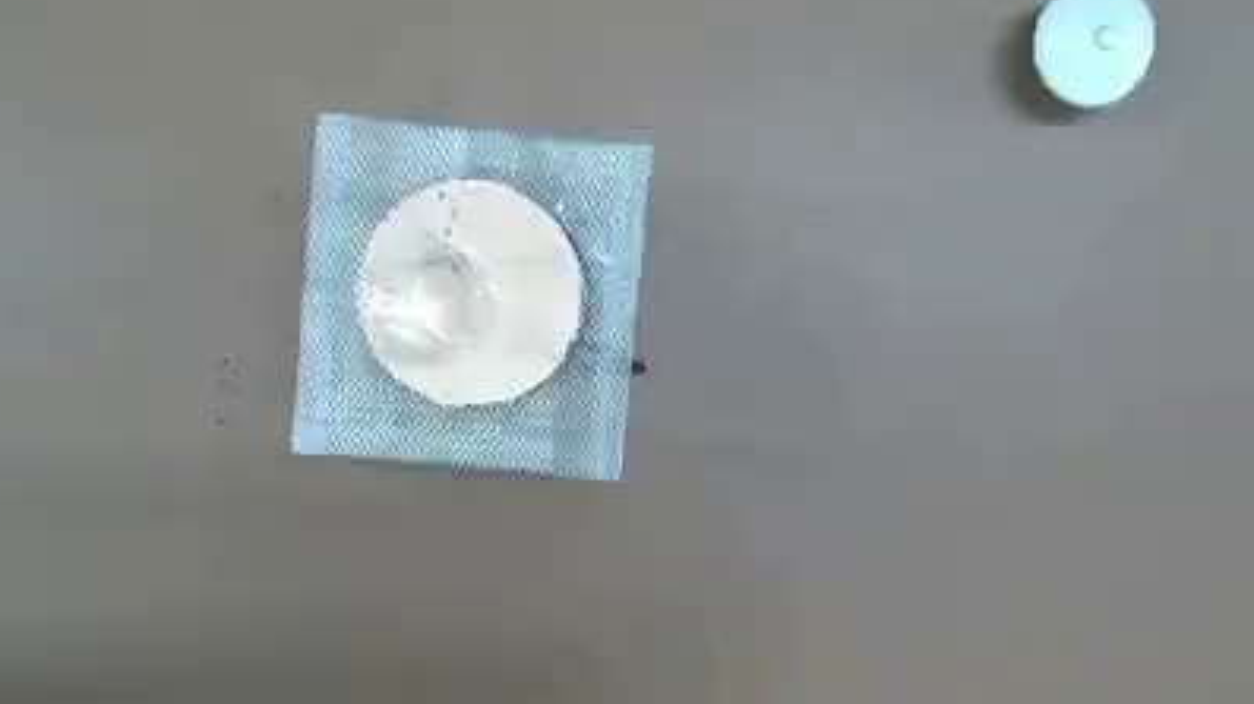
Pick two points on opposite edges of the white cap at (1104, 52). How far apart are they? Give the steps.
Actual size ~ 5.0 cm
Edges: (1053, 1), (1136, 84)
Apparent size = sqrt((1136 - 1053)**2 + (84 - 1)**2) = 117 px
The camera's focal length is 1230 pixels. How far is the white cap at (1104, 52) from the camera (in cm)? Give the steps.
Distance = focal length * actual size / apparent size = 1230 * 5.0 / 117 = 52.6 cm
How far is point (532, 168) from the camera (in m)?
0.45
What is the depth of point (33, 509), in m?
0.60
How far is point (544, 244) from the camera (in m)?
0.45
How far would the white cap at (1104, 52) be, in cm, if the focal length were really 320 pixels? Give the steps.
Distance = focal length * actual size / apparent size = 320 * 5.0 / 117 = 13.7 cm
